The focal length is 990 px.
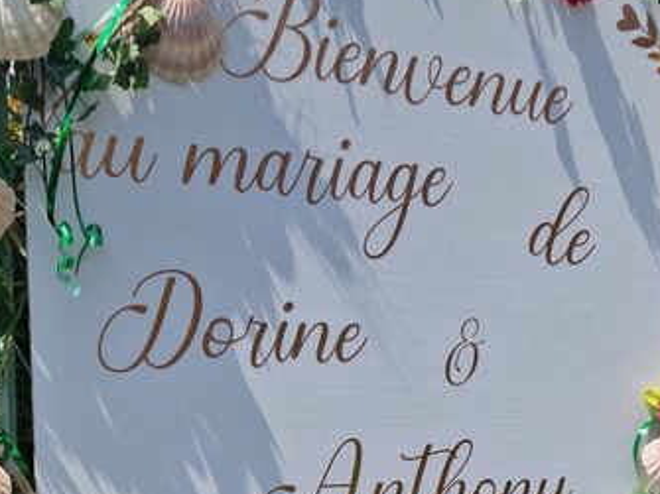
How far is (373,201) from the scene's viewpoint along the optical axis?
6.60 feet

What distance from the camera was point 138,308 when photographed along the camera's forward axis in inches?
73.9

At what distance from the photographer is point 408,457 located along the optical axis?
207 centimetres

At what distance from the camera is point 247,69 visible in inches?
75.0

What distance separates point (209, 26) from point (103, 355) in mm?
637

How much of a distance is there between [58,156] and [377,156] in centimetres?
62

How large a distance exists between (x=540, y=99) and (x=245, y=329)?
82cm

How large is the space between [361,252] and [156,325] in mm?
430

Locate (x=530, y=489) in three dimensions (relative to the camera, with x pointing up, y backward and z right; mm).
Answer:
(-529, -2177, 442)

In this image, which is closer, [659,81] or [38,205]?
[38,205]

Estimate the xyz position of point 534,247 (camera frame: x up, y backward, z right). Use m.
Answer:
(0.00, -2.13, 0.45)

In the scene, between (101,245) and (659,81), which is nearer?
(101,245)

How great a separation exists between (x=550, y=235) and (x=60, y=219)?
103cm

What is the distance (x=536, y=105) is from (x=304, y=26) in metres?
0.56

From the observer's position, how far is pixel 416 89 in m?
2.04

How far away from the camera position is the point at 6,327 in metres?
1.88

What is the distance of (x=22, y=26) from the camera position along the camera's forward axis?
1.69m

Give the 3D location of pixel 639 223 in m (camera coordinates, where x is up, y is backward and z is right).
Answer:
(0.05, -2.23, 0.71)

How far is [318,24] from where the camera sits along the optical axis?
195 centimetres

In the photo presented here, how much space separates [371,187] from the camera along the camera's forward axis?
2007 millimetres
